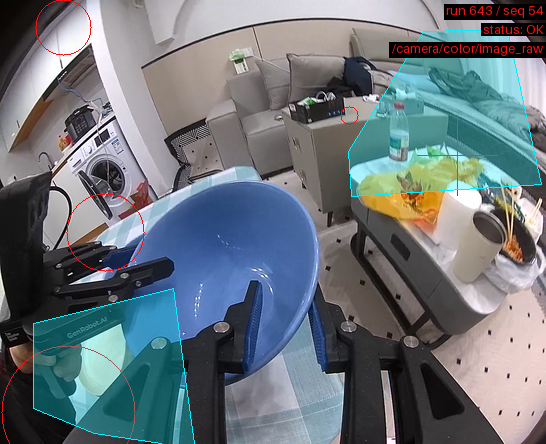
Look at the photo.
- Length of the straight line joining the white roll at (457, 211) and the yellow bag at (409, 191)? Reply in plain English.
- The distance is about 8.0 inches.
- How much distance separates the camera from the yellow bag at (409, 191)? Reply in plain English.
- The yellow bag at (409, 191) sits about 19.2 inches away.
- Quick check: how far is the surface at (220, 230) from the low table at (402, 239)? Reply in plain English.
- About 17.5 inches apart.
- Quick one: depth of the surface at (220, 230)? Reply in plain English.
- Its depth is about 7.8 inches.
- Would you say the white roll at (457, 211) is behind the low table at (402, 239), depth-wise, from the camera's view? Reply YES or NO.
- NO
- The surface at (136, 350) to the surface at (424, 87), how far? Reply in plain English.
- They're about 84.8 inches apart.
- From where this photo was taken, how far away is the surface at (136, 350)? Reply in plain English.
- About 4.0 inches from the camera.
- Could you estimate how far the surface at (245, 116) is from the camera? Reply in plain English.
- It's roughly 59.2 inches from the lens.
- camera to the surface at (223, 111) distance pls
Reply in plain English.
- Around 42.3 inches.
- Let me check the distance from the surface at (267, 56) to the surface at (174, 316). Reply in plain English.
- About 78.6 inches, straight-line.
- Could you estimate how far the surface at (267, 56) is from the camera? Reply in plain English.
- That's 51.7 inches.
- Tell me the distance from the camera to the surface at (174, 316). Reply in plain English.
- It's 6.2 inches away.
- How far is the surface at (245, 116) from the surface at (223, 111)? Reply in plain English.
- roughly 19.3 inches
